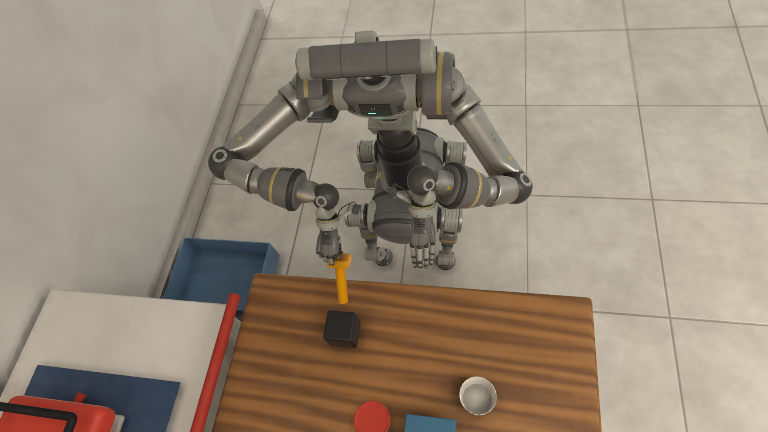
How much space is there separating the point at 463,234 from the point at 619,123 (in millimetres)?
1081

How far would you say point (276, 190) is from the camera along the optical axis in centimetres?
125.0

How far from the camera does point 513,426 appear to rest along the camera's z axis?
1.30 metres

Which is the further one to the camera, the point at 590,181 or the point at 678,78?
the point at 678,78

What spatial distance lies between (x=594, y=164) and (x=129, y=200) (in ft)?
7.62

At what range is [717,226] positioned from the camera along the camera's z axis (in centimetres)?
225.6

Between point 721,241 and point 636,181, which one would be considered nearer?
point 721,241

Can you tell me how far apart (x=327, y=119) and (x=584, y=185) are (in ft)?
5.25

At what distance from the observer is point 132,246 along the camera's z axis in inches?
89.25

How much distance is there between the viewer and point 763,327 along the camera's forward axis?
202.2cm

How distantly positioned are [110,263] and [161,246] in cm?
35.4

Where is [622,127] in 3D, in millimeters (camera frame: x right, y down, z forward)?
(1295, -481, 2591)

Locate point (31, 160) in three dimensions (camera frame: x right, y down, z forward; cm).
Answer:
(-128.1, -20.2, 173.3)

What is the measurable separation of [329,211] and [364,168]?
0.91 metres

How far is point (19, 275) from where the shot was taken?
1.71 m

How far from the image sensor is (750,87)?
2.59 meters

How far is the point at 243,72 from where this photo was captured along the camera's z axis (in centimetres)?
314.5

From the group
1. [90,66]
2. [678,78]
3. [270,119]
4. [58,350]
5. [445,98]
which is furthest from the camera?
[678,78]

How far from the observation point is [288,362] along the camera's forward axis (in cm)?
147.4

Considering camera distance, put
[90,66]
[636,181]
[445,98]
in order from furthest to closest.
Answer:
[636,181], [90,66], [445,98]

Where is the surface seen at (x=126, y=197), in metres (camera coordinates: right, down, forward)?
(-1.195, -0.086, 2.213)

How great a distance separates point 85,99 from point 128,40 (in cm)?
39.7

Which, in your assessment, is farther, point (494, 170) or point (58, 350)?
point (58, 350)
